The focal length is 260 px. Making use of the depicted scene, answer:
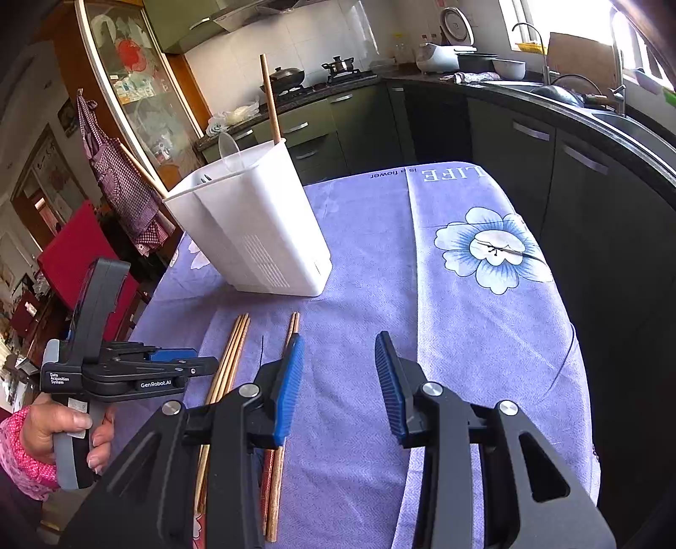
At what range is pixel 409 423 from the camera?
2.67 inches

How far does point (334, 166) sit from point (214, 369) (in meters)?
1.65

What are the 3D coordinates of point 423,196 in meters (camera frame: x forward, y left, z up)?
(0.350, -0.126, 0.120)

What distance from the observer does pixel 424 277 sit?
0.25m

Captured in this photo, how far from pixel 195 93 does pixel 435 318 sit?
2248 millimetres

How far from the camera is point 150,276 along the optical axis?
206.1cm

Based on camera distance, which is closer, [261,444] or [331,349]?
[261,444]

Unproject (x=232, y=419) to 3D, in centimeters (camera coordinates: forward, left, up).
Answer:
(6.3, 3.0, -4.1)

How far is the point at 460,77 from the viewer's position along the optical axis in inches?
24.35

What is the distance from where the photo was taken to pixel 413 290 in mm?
247

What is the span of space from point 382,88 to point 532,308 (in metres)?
1.63

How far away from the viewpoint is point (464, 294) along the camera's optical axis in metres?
0.22

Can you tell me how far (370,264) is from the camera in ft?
0.94

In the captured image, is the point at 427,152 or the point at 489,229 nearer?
the point at 489,229

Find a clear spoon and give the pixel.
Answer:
(230,148)

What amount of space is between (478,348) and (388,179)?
316mm

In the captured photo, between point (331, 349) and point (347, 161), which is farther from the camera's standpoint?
point (347, 161)

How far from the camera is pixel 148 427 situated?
0.175 feet
